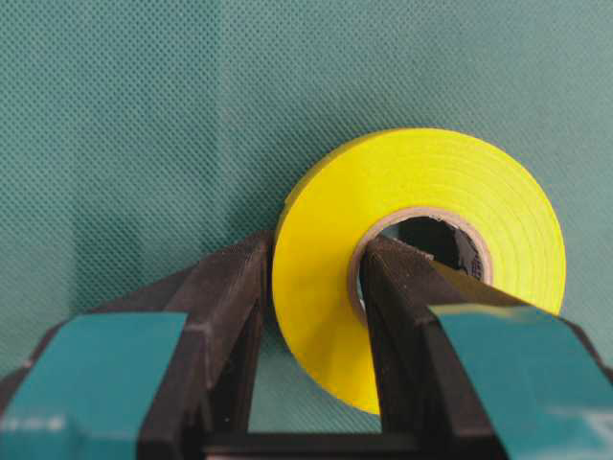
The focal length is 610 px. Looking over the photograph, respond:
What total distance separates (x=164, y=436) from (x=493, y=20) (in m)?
0.143

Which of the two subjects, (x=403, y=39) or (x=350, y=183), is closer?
(x=350, y=183)

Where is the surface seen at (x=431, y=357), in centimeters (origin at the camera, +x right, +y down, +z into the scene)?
(1.8, 1.8, 8.1)

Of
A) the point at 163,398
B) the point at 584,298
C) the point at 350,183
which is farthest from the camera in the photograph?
the point at 584,298

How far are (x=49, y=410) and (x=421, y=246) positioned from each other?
0.112 m

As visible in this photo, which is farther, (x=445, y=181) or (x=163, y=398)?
(x=445, y=181)

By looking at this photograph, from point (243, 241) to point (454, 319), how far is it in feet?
0.212

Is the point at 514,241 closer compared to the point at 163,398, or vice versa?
the point at 163,398

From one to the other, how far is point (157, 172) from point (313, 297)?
53 mm

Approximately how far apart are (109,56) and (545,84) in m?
0.118

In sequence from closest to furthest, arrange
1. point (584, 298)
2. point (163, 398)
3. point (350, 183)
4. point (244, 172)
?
point (163, 398) < point (350, 183) < point (244, 172) < point (584, 298)

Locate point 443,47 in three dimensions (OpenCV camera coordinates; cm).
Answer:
(4.0, -4.8, 16.4)

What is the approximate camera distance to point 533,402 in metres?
0.072

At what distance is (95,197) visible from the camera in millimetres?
155

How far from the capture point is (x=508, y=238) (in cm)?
13.9

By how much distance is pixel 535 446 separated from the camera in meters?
0.066

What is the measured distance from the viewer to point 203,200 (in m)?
0.160

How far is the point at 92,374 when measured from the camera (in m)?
0.078

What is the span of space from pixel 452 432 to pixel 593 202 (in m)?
0.133

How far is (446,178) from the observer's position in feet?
0.446

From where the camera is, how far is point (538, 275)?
0.141 meters

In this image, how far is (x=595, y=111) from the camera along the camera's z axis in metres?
0.174

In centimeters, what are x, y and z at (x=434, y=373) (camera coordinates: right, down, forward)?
(1.8, 1.9, 7.9)
